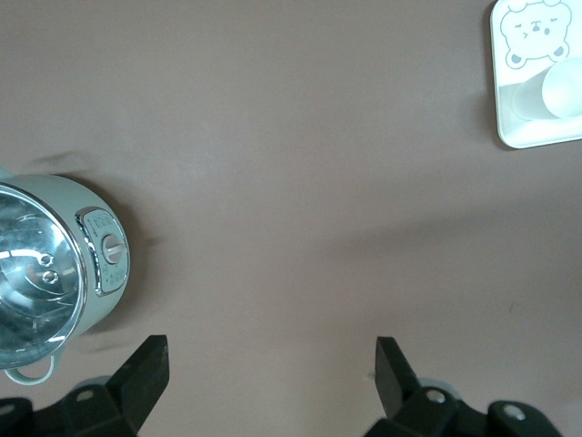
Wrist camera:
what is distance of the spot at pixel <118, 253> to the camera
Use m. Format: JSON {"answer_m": 0.486}
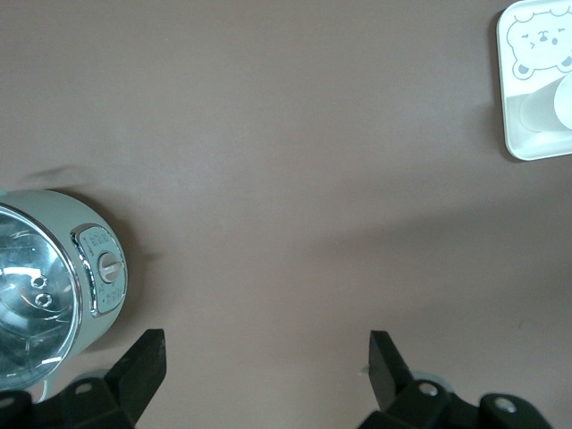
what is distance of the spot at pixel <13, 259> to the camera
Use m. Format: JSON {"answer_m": 0.482}
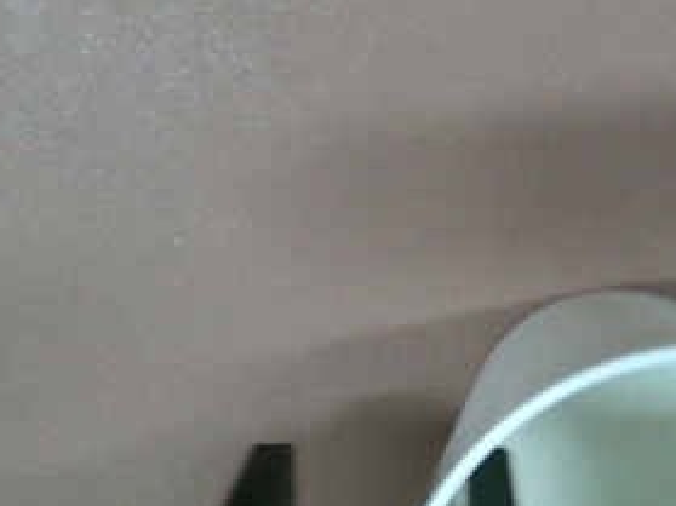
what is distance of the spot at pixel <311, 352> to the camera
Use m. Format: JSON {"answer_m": 0.197}
